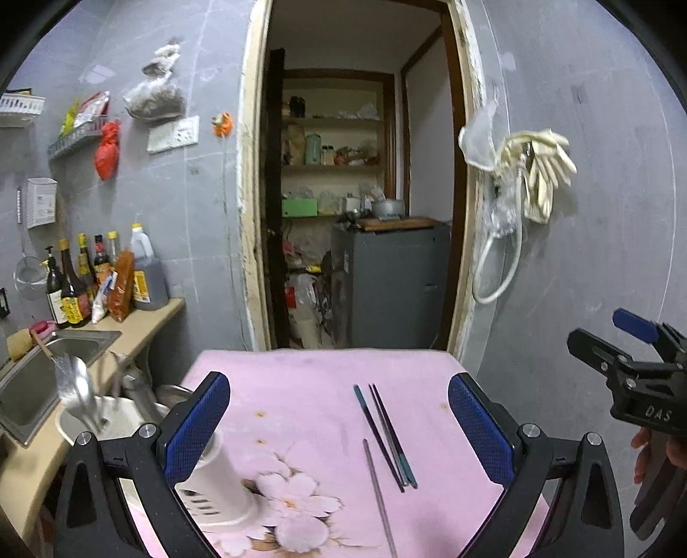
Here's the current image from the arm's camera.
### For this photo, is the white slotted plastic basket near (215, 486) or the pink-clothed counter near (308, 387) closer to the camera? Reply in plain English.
The white slotted plastic basket is nearer the lens.

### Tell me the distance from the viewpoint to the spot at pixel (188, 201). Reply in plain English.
The spot at pixel (188, 201) sits about 24.4 inches away.

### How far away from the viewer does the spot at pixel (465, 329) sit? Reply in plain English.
Looks like 34.6 inches.

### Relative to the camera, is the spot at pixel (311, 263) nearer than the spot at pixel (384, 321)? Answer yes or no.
No.

